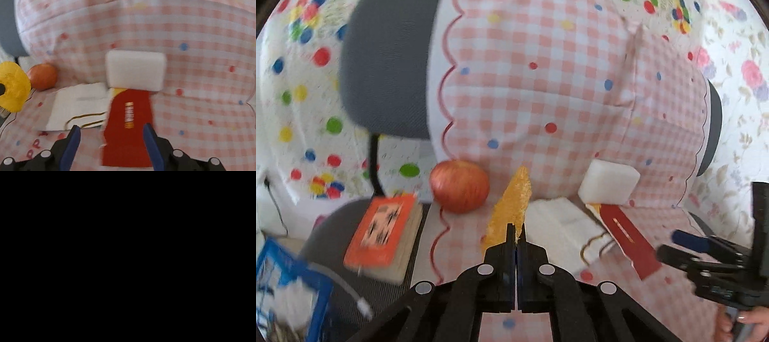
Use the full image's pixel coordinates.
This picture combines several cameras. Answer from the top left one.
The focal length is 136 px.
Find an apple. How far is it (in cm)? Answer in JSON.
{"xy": [44, 77], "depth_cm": 29.9}
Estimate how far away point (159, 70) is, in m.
0.22
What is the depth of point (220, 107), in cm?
20.3
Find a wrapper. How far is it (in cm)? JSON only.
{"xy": [129, 128], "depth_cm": 19.0}
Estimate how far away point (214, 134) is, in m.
0.17
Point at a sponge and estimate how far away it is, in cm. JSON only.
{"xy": [135, 70], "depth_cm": 23.0}
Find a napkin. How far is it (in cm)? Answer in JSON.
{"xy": [76, 106], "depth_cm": 24.7}
